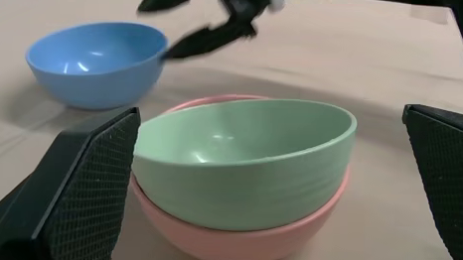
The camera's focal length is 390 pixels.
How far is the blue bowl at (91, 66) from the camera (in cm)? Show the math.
Actual size ≈ 11.8 cm
Opposite edges: (31, 70), (162, 62)
Size in pixels = √((162 − 31)² + (70 − 62)²) = 131 px
Distance from the camera = focal length × actual size / size in pixels = 390 × 11.8 / 131 = 35.1 cm
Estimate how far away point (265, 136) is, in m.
0.286
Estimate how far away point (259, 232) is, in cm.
19.1
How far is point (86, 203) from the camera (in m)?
0.069
